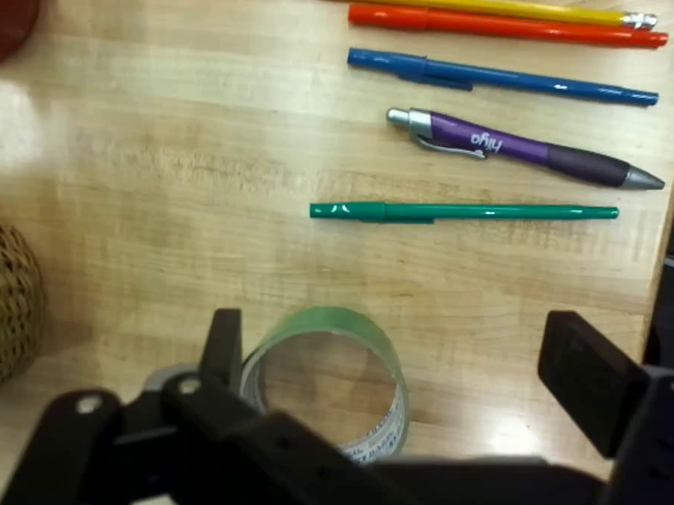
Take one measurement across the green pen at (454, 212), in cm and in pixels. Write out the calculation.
Physical span ≈ 15.4 cm
Edges: (310, 212), (618, 212)
Apparent span = 618 - 310 = 308 px
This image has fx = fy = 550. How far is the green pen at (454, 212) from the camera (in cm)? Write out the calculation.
Depth = focal length × physical span / apparent span = 550 × 15.4 / 308 = 27.5 cm
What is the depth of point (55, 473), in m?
0.088
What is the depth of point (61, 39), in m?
0.306
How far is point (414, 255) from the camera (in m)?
0.295
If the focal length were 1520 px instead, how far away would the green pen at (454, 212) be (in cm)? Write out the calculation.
Depth = focal length × physical span / apparent span = 1520 × 15.4 / 308 = 76.0 cm
